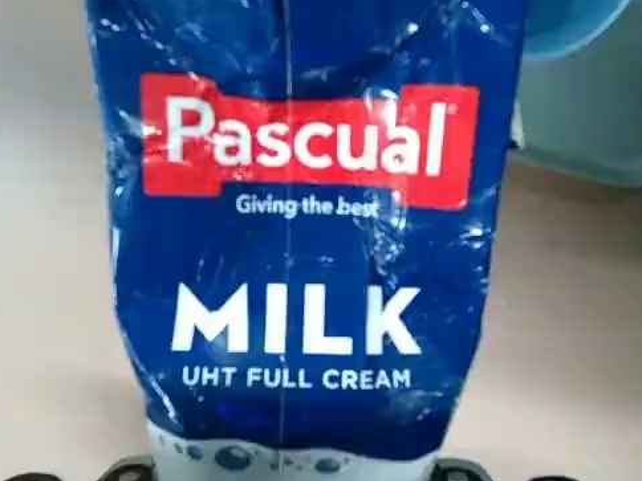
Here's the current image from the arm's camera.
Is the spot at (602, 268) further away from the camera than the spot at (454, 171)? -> yes
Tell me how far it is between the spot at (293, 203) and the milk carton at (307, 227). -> 0.4 cm
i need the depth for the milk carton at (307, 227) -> 7.1 cm
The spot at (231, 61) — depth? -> 6.6 cm
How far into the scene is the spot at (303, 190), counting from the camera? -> 7.0 cm
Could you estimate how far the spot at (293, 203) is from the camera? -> 7.0 cm
